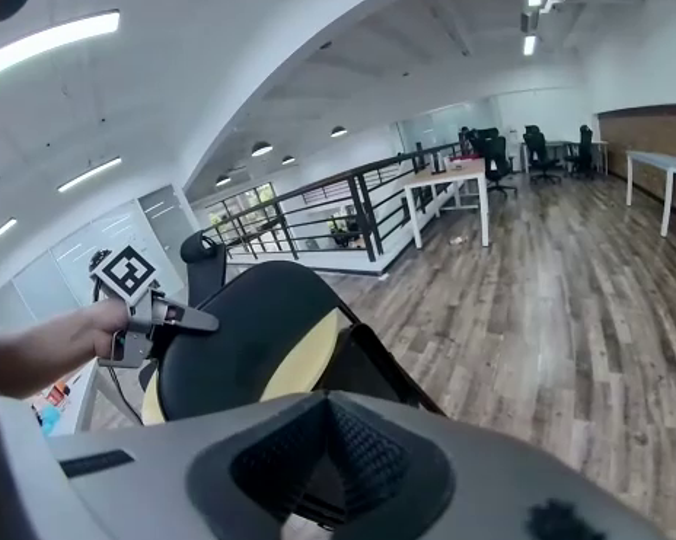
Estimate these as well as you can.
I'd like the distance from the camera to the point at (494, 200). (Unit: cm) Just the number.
311.8
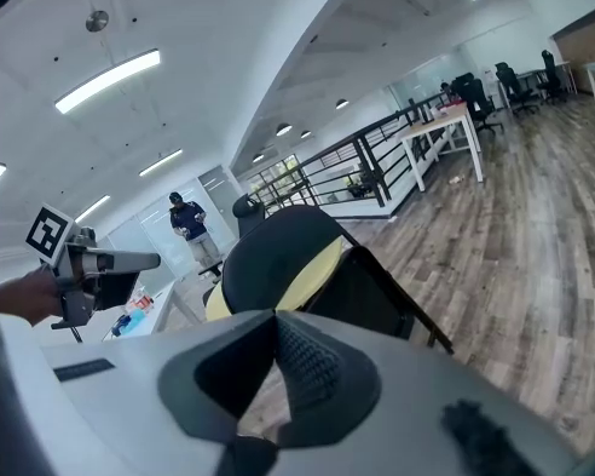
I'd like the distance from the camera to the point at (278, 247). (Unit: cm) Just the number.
51.2
